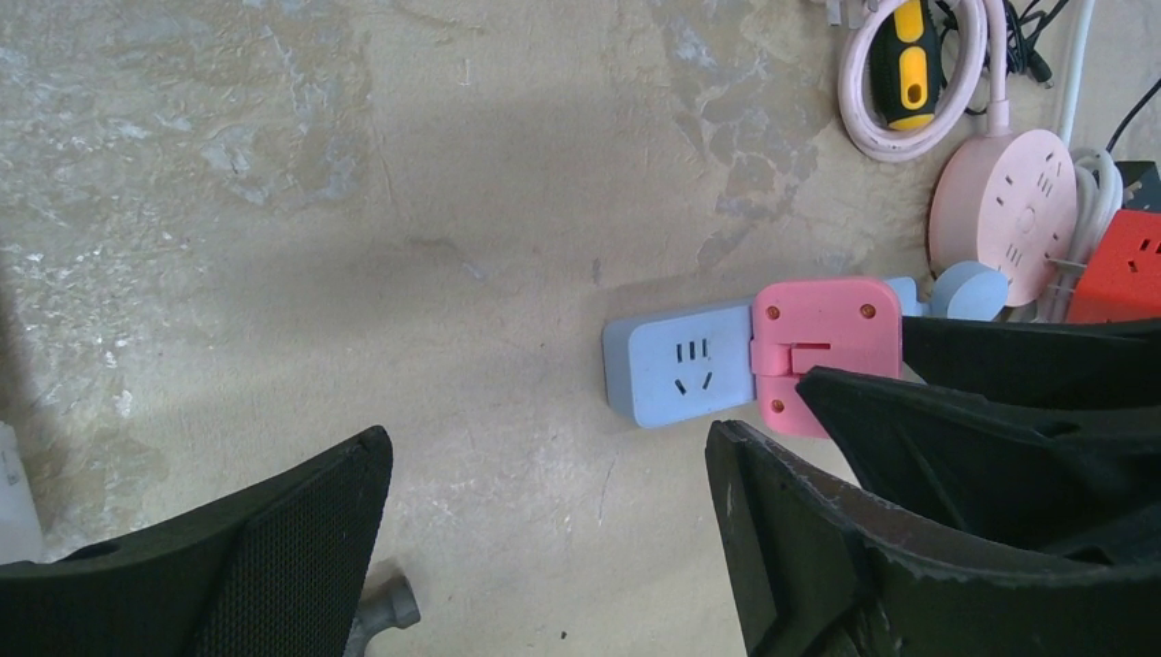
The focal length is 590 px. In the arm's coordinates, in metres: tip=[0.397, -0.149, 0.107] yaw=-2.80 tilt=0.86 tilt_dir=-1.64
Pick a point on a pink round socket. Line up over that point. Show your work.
Pink round socket: at (1020, 212)
Where the gripper would land: (468, 378)
Error right in the picture ≈ 0.306 m
Error up in the picture ≈ 0.080 m
Picture right, in the arm's axes = (cos(yaw), sin(yaw)) = (cos(-2.80), sin(-2.80)) = (-0.942, -0.335)
Picture up, in the arm's axes = (-sin(yaw), cos(yaw)) = (0.335, -0.942)
Move = error right × picture right + error up × picture up = 0.306 × (-0.942, -0.335) + 0.080 × (0.335, -0.942) = (-0.261, -0.178) m
Goal = tip + move = (0.397, -0.149) + (-0.261, -0.178) = (0.136, -0.327) m
Distance to move = √((-0.261)² + (-0.178)²) = 0.316 m
Already lined up (within 0.02 m)? 0.316 ≥ 0.02, so no
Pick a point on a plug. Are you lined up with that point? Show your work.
Plug: at (826, 349)
Where the gripper would land: (468, 378)
Error right in the picture ≈ 0.131 m
Error up in the picture ≈ 0.012 m
Picture right, in the arm's axes = (cos(yaw), sin(yaw)) = (cos(-2.80), sin(-2.80)) = (-0.942, -0.335)
Picture up, in the arm's axes = (-sin(yaw), cos(yaw)) = (0.335, -0.942)
Move = error right × picture right + error up × picture up = 0.131 × (-0.942, -0.335) + 0.012 × (0.335, -0.942) = (-0.119, -0.055) m
Goal = tip + move = (0.397, -0.149) + (-0.119, -0.055) = (0.278, -0.204) m
Distance to move = √((-0.119)² + (-0.055)²) = 0.131 m
Lined up (within 0.02 m)? 0.131 ≥ 0.02, so no
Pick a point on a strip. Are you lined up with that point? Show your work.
Strip: at (681, 367)
Where the gripper would land: (468, 378)
Error right in the picture ≈ 0.082 m
Error up in the picture ≈ 0.004 m
Picture right, in the arm's axes = (cos(yaw), sin(yaw)) = (cos(-2.80), sin(-2.80)) = (-0.942, -0.335)
Picture up, in the arm's axes = (-sin(yaw), cos(yaw)) = (0.335, -0.942)
Move = error right × picture right + error up × picture up = 0.082 × (-0.942, -0.335) + 0.004 × (0.335, -0.942) = (-0.076, -0.031) m
Goal = tip + move = (0.397, -0.149) + (-0.076, -0.031) = (0.321, -0.180) m
Distance to move = √((-0.076)² + (-0.031)²) = 0.082 m
Lined up (within 0.02 m)? 0.082 ≥ 0.02, so no
